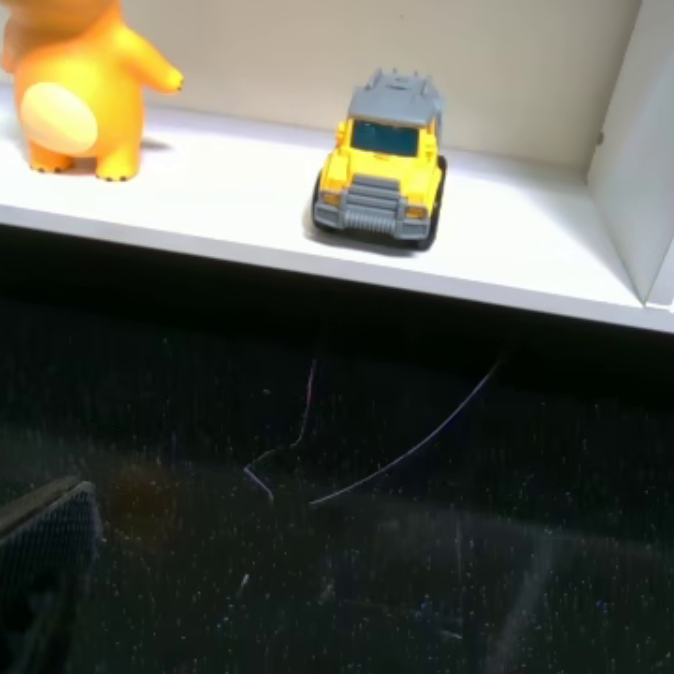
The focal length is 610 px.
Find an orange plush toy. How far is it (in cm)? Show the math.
Pixel: (79, 62)
Edge pixels: (15, 90), (176, 90)
Apparent span = 176 - 15 = 161 px
Actual span ~ 8.1 cm
Depth = focal length * actual span / apparent span = 610 * 8.1 / 161 = 30.7 cm
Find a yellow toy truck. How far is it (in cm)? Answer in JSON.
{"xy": [379, 186], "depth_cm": 27.9}
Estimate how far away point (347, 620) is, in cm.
24.2
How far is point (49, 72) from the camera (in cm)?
30.4
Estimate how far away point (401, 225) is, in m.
0.286
